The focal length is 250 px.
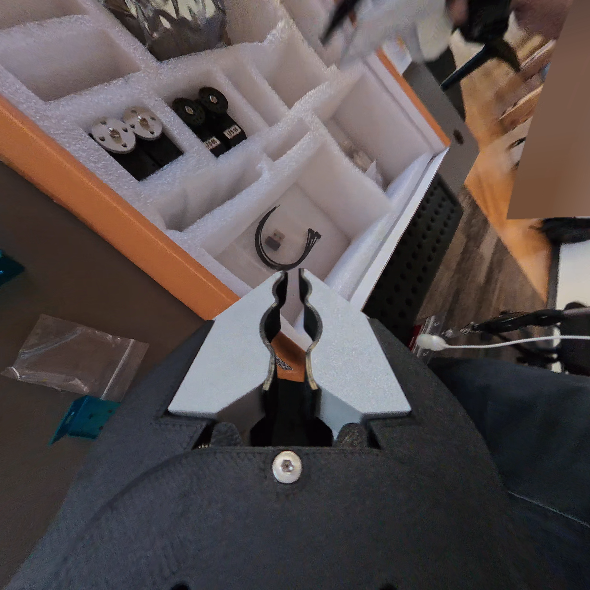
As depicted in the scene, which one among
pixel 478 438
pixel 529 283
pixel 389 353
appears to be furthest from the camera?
pixel 529 283

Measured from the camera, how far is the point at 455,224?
39.4 centimetres

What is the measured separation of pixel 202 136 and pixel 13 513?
0.249 meters

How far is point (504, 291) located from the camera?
80.59 inches

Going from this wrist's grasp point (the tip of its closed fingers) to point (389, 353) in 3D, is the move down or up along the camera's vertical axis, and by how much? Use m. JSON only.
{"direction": "down", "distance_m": 0.034}

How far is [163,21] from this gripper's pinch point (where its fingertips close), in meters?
0.192

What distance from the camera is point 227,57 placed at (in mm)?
184

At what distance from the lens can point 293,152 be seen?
20.0cm

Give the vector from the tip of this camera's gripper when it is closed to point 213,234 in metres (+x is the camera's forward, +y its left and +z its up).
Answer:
(0.005, 0.051, 0.024)

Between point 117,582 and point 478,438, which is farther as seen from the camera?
point 478,438

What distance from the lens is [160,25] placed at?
16.7 centimetres

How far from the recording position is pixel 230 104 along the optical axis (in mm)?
185

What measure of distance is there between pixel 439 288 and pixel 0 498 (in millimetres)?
1835

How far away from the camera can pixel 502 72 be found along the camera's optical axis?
349.4cm

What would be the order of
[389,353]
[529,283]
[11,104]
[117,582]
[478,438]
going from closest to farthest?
[117,582] → [478,438] → [389,353] → [11,104] → [529,283]

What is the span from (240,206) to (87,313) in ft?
0.417

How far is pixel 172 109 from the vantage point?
0.163 m

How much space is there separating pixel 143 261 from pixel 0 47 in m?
0.114

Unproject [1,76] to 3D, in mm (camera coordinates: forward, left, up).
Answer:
(117, 139, 103)

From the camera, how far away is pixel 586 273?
7.767ft

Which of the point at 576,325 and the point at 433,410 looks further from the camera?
the point at 576,325

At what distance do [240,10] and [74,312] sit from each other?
302 mm

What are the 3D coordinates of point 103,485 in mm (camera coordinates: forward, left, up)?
(51, 40, -39)

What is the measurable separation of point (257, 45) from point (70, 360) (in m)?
0.275

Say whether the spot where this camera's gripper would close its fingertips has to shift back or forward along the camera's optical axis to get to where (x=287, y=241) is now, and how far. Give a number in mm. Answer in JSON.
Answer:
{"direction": "forward", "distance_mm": 95}

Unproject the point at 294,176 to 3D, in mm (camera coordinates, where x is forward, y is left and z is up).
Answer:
(230, 0, 110)

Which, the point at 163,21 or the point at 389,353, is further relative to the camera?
the point at 163,21
